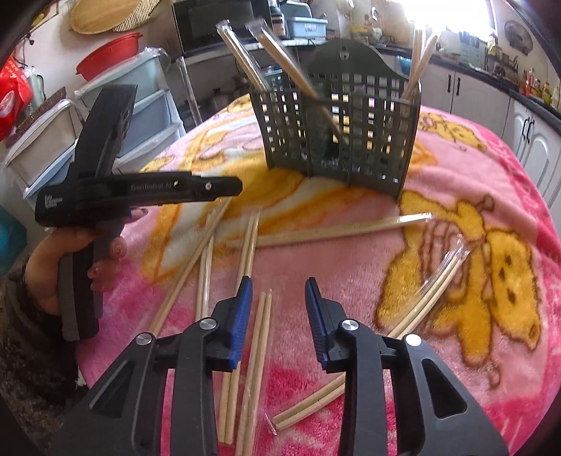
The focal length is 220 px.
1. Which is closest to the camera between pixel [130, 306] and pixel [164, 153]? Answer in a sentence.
It looks like pixel [130, 306] is nearer.
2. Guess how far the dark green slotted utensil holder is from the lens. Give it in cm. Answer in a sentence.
The dark green slotted utensil holder sits about 19.3 cm away.
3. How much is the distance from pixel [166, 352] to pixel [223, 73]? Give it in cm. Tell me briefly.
Around 142.5 cm.
